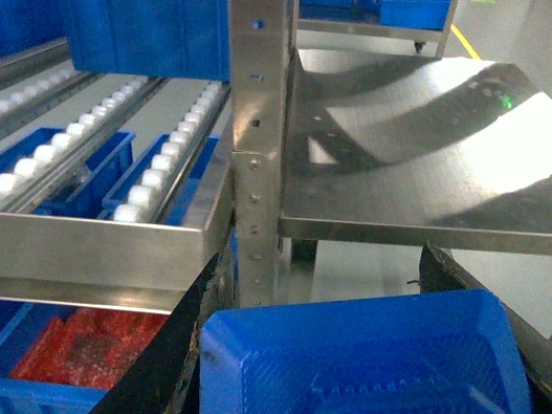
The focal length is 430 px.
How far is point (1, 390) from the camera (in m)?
0.615
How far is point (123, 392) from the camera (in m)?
0.060
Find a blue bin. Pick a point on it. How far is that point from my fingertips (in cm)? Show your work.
Where the fingertips would meet: at (324, 269), depth ≈ 10.0 cm
Blue bin: at (433, 351), depth ≈ 6.7 cm
Forward = object depth - fingertip depth = 6.7 - 10.0 = -3.3 cm
Right of the fingertips ≈ 1.4 cm
Down from the fingertips ≈ 0.6 cm
Straight-line distance = √(forward² + right² + down²) = √((-3.3)² + 1.4² + 0.6²) = 3.6 cm
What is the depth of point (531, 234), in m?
0.538
